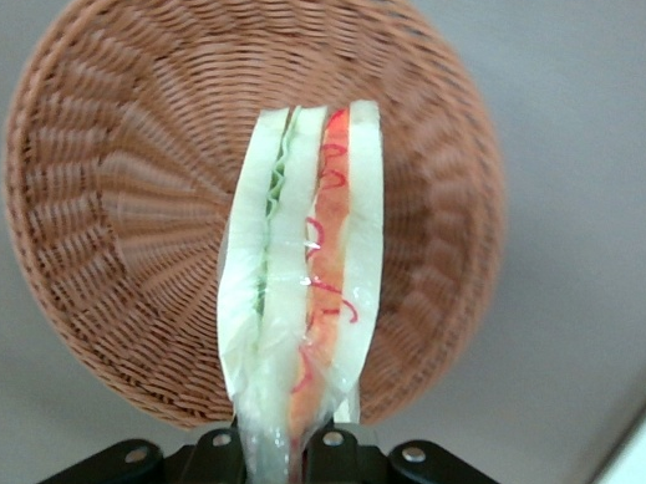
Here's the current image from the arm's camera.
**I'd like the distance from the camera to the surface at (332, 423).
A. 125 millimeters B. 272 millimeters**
A.

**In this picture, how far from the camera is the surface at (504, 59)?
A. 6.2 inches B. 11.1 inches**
B.

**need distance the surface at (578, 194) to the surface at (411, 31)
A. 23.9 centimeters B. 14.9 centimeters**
B.

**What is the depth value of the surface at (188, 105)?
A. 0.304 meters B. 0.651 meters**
A.

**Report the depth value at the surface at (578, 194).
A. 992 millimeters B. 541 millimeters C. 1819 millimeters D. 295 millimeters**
D.

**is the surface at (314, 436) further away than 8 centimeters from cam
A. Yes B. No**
A.

